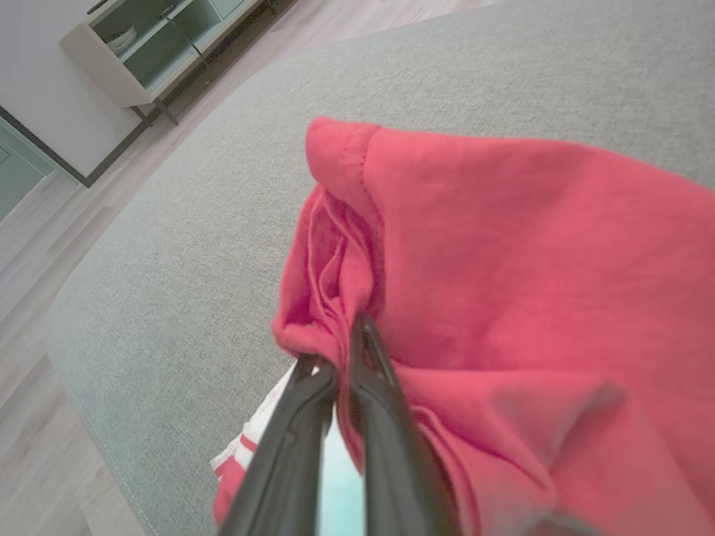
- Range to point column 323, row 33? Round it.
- 162 cm
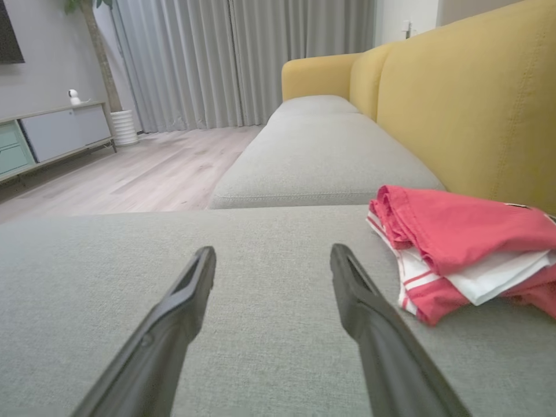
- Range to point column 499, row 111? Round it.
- 52 cm
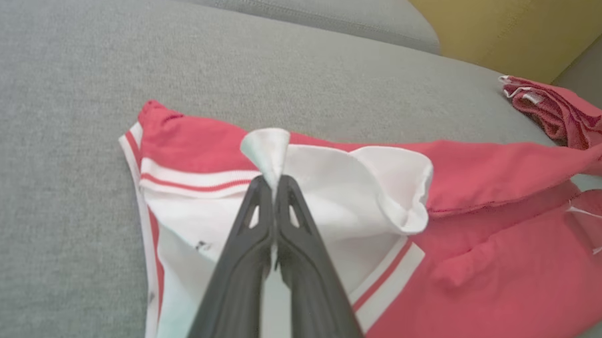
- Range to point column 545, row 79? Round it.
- 85 cm
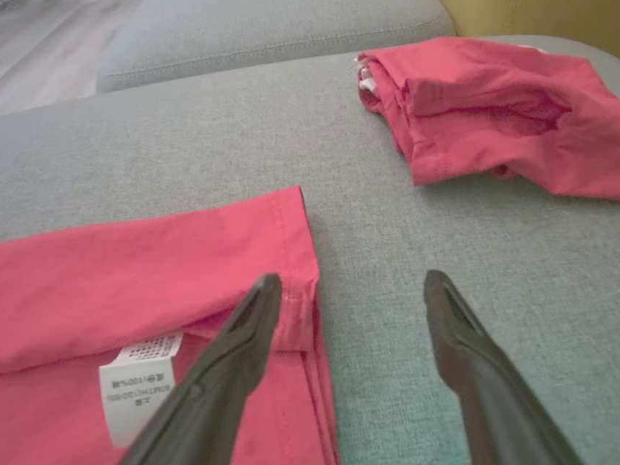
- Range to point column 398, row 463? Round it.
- 13 cm
